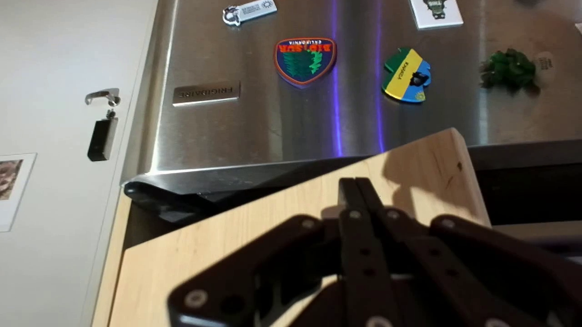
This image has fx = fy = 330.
[request] Of point (107, 214) and point (353, 237), which has the smaller depth? Format: JSON
[reply] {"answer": "point (353, 237)"}
[request] How much farther off is point (46, 191) than point (390, 300)? Give it in millimeters. Format: JSON
[reply] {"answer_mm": 1249}
[request] Along the viewing direction, how far away is point (305, 59)? Give it in millimeters. Format: JSON
[reply] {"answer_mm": 406}
[request] Estimate depth: point (394, 237). Give it in millimeters. Format: JSON
[reply] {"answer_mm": 112}
